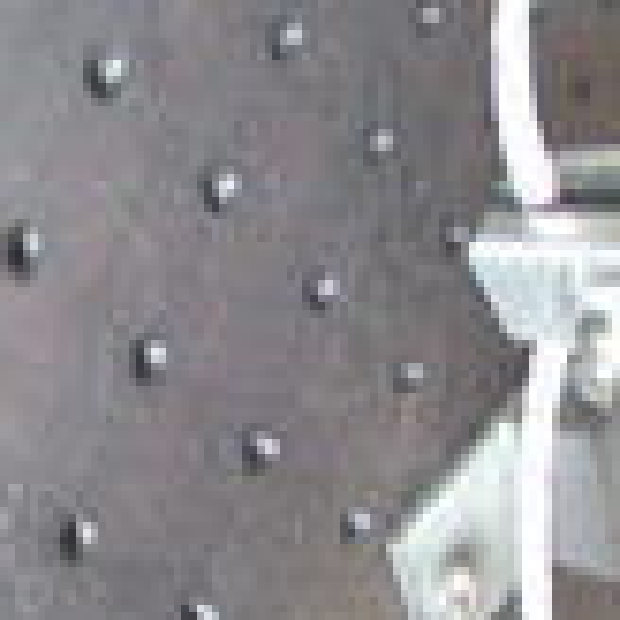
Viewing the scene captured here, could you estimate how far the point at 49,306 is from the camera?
0.115 m

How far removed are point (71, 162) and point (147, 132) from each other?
0.52 inches

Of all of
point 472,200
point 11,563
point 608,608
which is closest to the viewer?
point 11,563

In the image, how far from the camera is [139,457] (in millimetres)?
124

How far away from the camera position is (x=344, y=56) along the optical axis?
0.473 feet

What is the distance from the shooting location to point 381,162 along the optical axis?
0.150m

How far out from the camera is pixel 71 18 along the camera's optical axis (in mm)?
115

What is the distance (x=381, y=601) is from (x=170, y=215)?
71 millimetres

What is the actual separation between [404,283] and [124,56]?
0.210 ft

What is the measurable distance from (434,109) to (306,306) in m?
0.043

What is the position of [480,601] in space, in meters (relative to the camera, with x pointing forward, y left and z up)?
(0.166, -0.037, -0.048)

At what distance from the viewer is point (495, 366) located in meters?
0.169

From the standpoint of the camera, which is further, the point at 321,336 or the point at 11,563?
the point at 321,336

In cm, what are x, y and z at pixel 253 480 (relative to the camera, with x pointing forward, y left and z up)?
(13.6, 1.0, -2.2)

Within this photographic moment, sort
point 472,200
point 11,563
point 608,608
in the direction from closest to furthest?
point 11,563
point 472,200
point 608,608

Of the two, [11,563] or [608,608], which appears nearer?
[11,563]

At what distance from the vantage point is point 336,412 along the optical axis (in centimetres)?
14.5

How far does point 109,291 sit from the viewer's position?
0.120m

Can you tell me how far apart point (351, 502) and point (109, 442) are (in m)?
0.049

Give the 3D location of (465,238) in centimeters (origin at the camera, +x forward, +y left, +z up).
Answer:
(16.3, -3.2, 1.1)

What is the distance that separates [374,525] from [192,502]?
0.129ft

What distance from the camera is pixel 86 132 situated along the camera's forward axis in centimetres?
11.7

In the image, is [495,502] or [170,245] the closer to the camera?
[170,245]
